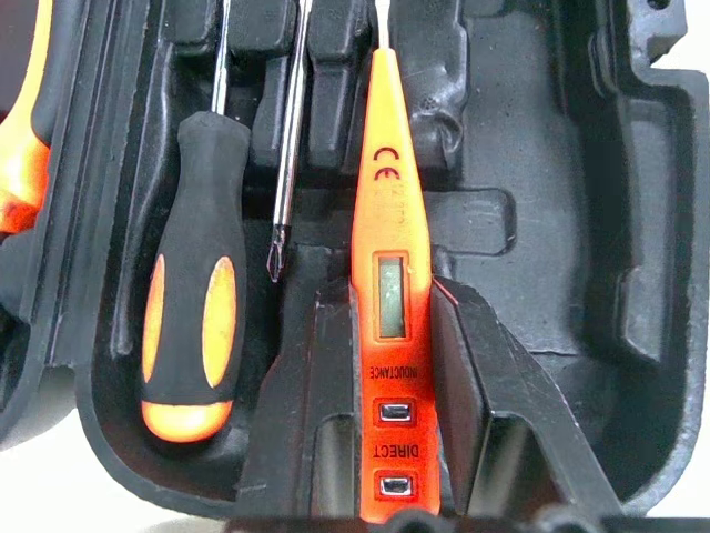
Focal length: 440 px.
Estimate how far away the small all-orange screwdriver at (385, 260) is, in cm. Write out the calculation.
Physical size ≈ 1.6 cm
Endpoints: (352, 262), (430, 259)
Size in pixels = √((430 - 352)² + (262 - 259)²) = 78 px
Depth = focal length · physical size / size in pixels = 440 · 1.6 / 78 = 9.0 cm
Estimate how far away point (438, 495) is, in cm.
8.5
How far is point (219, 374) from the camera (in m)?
0.103
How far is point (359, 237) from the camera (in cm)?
9.0
